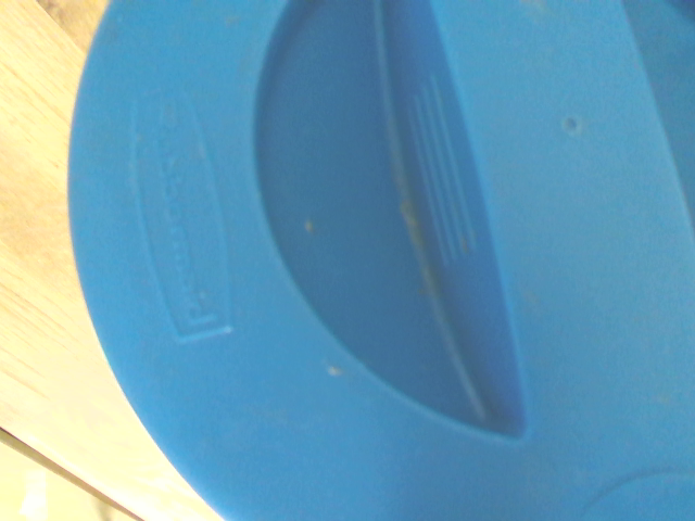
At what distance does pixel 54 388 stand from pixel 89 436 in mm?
47

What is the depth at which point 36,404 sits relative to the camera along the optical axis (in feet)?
1.341

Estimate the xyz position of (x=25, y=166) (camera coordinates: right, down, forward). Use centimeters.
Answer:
(-16.3, -4.4, 33.5)

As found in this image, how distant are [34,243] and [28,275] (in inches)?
0.78

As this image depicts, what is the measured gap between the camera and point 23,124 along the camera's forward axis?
324 mm

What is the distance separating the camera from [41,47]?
30.9cm

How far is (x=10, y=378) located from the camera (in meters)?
0.394

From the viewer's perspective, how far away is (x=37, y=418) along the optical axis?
0.415m

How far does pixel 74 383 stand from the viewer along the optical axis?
406 millimetres

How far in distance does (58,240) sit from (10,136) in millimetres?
60

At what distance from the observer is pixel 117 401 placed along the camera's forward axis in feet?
1.379

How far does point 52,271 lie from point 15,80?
105mm

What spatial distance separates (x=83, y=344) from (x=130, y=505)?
0.495 feet

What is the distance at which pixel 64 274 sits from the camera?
0.368 metres

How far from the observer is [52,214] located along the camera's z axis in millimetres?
349

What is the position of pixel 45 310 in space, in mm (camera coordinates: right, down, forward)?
(-171, 32, 375)

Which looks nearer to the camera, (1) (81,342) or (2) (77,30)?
(2) (77,30)

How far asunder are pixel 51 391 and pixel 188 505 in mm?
147

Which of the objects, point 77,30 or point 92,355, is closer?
point 77,30

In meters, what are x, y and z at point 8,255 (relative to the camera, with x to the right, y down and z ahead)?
(-0.182, 0.001, 0.355)
